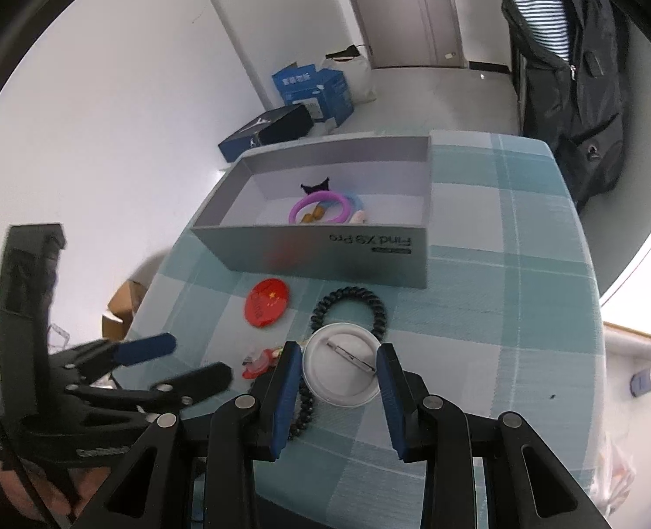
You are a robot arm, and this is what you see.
Prompt: Which sits further from the lens, pixel x=447, y=422 or pixel x=375, y=142?
Response: pixel x=375, y=142

Prompt: Which sits further from the lens, pixel x=338, y=511 or pixel x=400, y=110?
Response: pixel x=400, y=110

Prompt: Which sits further from the lens, pixel x=195, y=135 or pixel x=250, y=123?
Response: pixel x=250, y=123

Prompt: is pixel x=227, y=86 further away than 2000 millimeters from cam
Response: no

Prompt: Distance of pixel x=375, y=142 relative to pixel x=447, y=422 (mm)? Roughly is fine.
Response: around 196 millimeters

Prompt: Distance from pixel x=195, y=135 to pixel x=400, y=110 (mm)? Roughly is fine.
Response: around 1042 millimeters

Prompt: dist pixel x=227, y=86 to pixel x=338, y=511 (mm)? Roughly is fine.
Response: around 1371 millimeters

